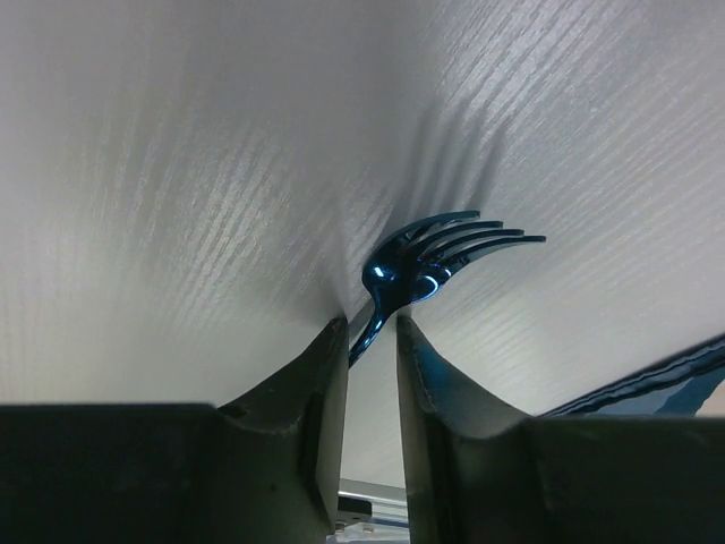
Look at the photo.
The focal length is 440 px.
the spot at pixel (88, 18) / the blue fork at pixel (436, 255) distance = 8.6 cm
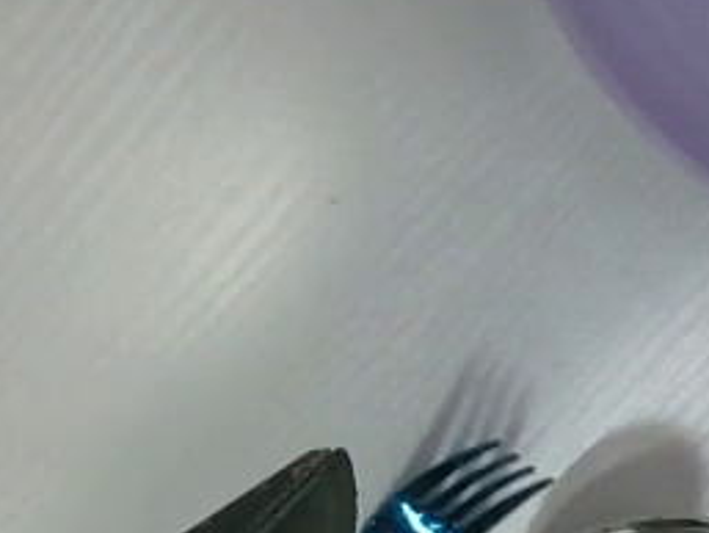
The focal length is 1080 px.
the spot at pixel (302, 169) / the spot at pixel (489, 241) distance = 4.2 cm
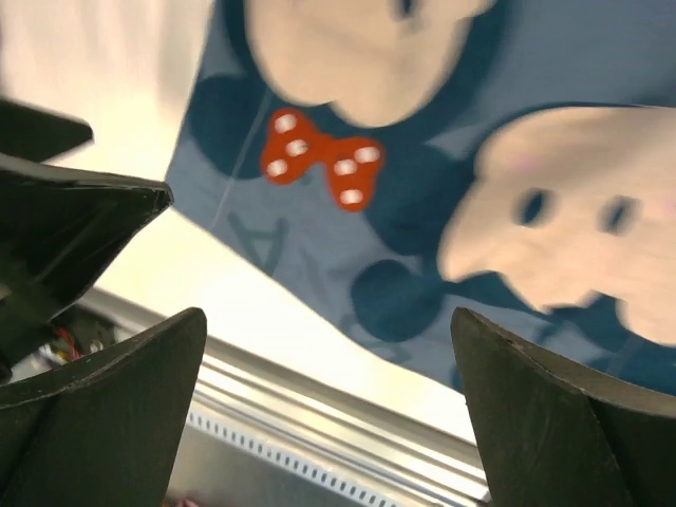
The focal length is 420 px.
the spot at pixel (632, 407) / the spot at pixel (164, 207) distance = 21.7 cm
